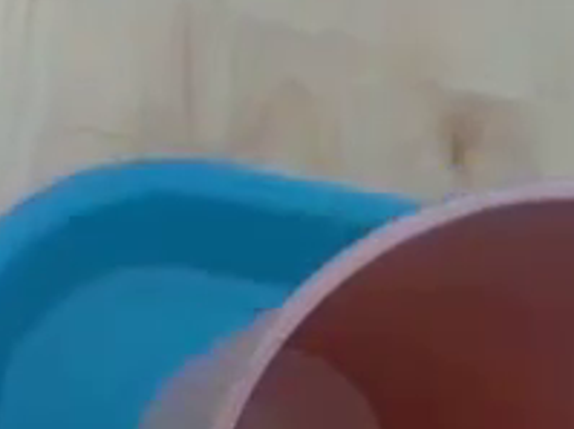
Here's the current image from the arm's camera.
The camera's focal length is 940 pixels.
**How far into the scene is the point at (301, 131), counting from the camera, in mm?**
Approx. 271 mm.

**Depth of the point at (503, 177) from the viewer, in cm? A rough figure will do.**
Approx. 29 cm.

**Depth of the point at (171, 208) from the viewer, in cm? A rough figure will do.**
Approx. 22 cm.

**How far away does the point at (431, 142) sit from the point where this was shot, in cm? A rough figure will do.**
Approx. 29 cm.

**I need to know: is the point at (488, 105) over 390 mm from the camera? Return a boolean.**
False

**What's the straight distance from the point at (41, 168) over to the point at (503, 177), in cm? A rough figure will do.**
Approx. 13 cm.

